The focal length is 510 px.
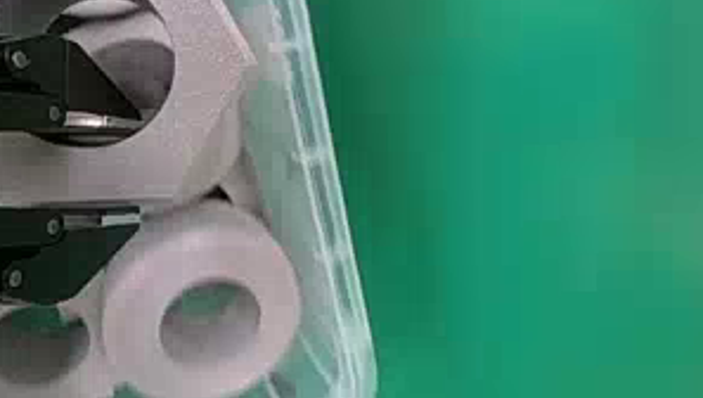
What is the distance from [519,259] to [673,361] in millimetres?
321

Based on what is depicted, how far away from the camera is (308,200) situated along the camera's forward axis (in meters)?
0.222

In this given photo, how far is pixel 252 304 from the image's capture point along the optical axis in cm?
27.4

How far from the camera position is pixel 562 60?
0.434 meters

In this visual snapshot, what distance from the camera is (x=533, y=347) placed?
0.526 meters

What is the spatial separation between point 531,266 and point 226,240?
0.342 meters

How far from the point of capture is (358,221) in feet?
1.313

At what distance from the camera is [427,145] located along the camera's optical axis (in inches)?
15.96

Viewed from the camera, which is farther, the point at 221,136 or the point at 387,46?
the point at 387,46

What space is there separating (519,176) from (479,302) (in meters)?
0.121

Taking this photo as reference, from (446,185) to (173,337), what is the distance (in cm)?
24.6

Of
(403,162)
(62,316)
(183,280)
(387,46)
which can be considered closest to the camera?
(183,280)

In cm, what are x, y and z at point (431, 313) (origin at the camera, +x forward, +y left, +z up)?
(45.9, -7.1, -10.1)

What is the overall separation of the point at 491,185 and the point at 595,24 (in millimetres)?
167

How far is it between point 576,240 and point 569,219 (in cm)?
2.8

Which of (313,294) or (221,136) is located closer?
(221,136)

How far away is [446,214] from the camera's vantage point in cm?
43.4

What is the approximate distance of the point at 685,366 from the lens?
0.652 m

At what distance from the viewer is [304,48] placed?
0.642 feet

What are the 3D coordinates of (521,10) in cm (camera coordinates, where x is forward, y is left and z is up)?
(40.3, -13.7, 15.1)

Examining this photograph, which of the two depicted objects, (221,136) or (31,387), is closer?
(221,136)

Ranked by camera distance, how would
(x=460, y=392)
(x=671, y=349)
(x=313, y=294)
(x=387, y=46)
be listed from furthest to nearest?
(x=671, y=349), (x=460, y=392), (x=387, y=46), (x=313, y=294)

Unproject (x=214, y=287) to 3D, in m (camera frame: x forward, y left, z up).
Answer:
(0.304, 0.081, -0.052)
